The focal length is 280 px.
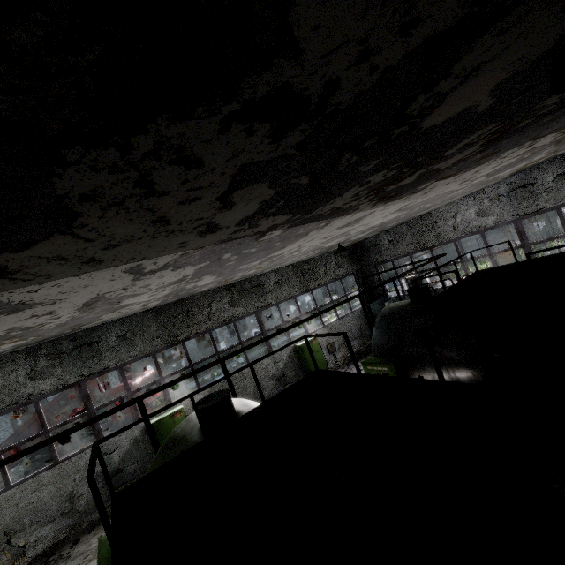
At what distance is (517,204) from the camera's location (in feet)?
40.3

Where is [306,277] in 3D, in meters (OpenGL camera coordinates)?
(1.49, 0.30, -17.30)

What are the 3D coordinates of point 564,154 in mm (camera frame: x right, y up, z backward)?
(10757, 4899, -10773)

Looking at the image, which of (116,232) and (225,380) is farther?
(225,380)

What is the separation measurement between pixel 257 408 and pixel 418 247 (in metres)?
14.8

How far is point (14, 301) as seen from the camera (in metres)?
4.04

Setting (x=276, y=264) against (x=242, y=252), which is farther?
(x=276, y=264)

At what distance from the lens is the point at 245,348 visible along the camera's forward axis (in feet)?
26.3

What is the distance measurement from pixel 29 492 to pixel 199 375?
19977mm

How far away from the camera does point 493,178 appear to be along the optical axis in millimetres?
10727

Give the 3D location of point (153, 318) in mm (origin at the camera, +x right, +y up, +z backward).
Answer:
(-5716, -1580, -12484)

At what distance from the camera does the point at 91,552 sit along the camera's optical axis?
8914 millimetres

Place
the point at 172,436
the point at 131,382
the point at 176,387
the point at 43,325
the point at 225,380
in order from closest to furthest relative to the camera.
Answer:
the point at 172,436 < the point at 43,325 < the point at 225,380 < the point at 131,382 < the point at 176,387

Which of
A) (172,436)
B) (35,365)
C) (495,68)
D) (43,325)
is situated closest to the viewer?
(495,68)

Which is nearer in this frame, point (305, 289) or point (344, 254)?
point (305, 289)

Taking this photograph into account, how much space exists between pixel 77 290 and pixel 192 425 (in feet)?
11.4

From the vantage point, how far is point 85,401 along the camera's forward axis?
10742 millimetres

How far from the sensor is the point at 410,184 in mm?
6070

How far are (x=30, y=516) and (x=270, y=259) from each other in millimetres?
11783

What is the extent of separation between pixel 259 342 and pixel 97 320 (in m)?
6.10

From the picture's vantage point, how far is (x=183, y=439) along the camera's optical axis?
5641mm

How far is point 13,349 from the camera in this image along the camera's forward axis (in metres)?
9.33

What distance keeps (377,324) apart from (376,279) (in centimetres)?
975
